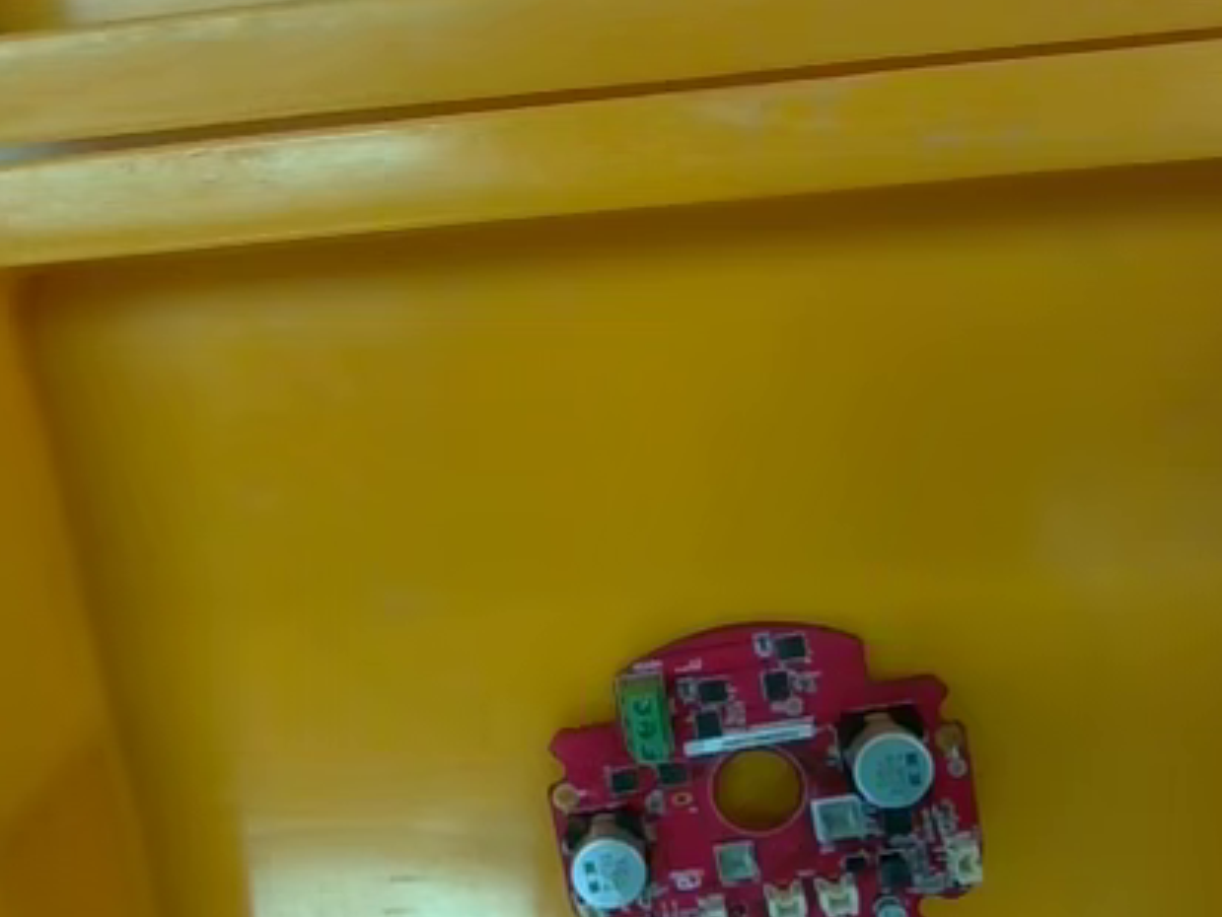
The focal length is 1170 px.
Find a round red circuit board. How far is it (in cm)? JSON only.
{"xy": [883, 794], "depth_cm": 23.6}
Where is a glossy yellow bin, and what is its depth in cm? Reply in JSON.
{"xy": [380, 202], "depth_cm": 16.9}
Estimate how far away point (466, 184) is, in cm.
16.7
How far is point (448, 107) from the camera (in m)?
0.164
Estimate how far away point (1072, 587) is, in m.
0.242
